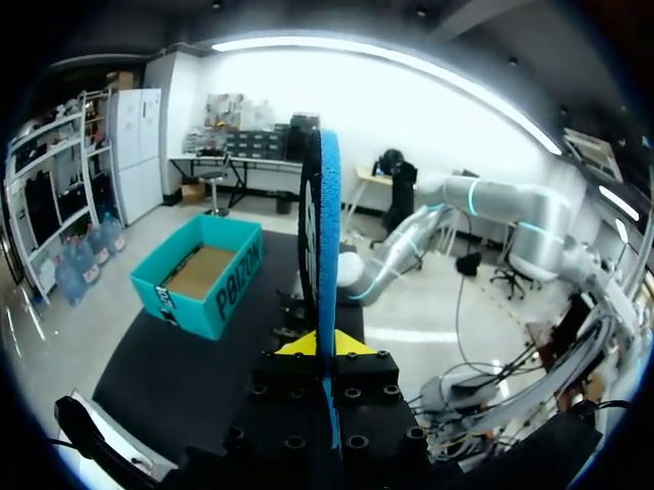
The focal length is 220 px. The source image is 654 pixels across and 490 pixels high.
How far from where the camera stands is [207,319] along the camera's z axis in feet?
1.438

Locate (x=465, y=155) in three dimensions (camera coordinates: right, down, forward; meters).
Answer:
(2.158, -1.494, 2.648)

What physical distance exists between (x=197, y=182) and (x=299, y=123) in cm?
184.0

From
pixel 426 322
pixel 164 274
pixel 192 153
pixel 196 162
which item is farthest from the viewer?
pixel 196 162

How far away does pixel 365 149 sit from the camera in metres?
2.810

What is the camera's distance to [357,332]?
0.612 metres

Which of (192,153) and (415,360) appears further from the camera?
(192,153)

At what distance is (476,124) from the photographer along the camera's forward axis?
7.692ft

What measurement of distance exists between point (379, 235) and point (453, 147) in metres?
1.847

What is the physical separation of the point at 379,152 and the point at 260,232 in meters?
2.664

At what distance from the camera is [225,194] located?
3.281 meters

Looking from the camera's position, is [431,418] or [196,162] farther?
[196,162]

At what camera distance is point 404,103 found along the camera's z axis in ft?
7.907

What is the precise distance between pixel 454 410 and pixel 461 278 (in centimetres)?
200.4

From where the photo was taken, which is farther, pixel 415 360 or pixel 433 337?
pixel 433 337

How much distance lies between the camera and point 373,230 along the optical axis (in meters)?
2.951

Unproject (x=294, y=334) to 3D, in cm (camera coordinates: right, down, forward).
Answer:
(-8.4, 21.2, 51.5)

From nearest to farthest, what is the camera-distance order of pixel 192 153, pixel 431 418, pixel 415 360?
pixel 431 418 → pixel 415 360 → pixel 192 153

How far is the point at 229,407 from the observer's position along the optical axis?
35.2cm

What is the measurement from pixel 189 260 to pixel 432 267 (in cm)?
251.2

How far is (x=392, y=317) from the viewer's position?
1.695 metres

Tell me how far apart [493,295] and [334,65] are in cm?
377.9

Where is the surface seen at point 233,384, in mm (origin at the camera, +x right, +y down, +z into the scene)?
(-224, 317, 405)
